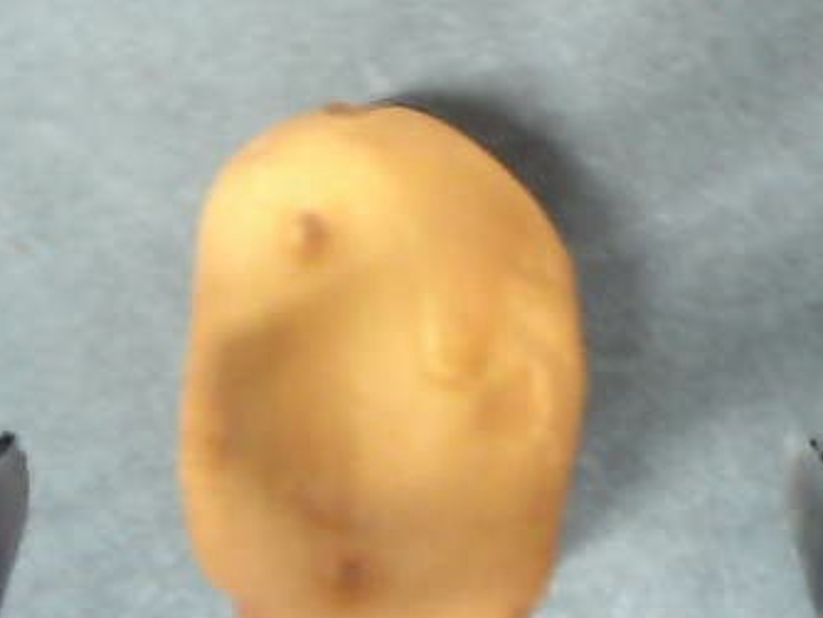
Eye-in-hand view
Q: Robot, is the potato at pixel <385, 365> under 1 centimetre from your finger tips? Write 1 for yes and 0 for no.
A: 0
